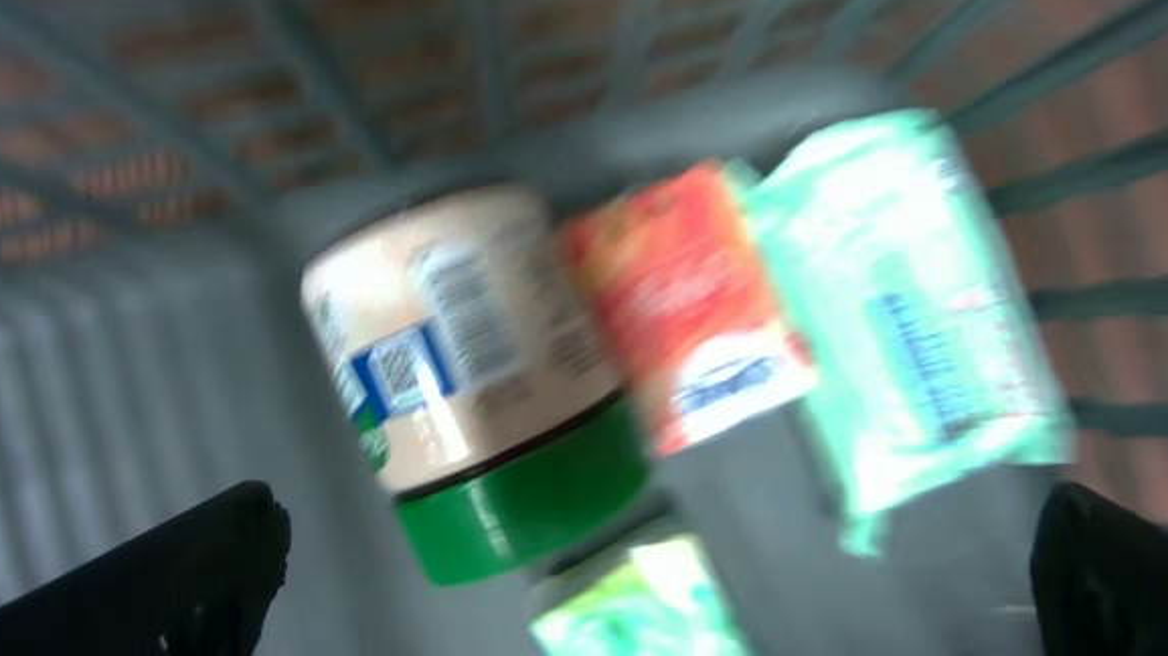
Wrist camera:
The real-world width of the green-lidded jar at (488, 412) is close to 0.058 m.
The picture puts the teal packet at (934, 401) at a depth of 0.200 m.
